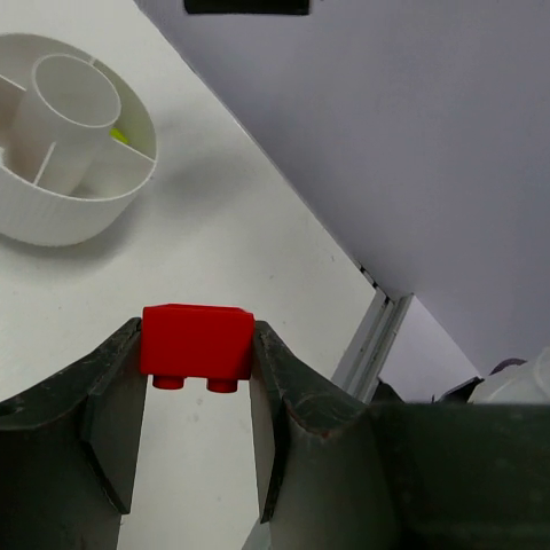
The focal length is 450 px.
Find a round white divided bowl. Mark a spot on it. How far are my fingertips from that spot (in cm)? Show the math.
Where the fingertips would meet: pixel (198, 330), depth ≈ 14.9 cm
Round white divided bowl: pixel (33, 160), depth ≈ 32.6 cm
Ahead = object depth − fingertip depth = 32.6 − 14.9 = 17.7 cm
Right of the fingertips ≈ -12.6 cm
Down from the fingertips ≈ -10.3 cm
Straight-line distance = √(ahead² + right² + down²) = √(17.7² + (-12.6)² + (-10.3)²) = 24.0 cm
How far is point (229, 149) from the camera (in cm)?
57.5
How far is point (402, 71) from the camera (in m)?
0.52
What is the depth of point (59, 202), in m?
0.30
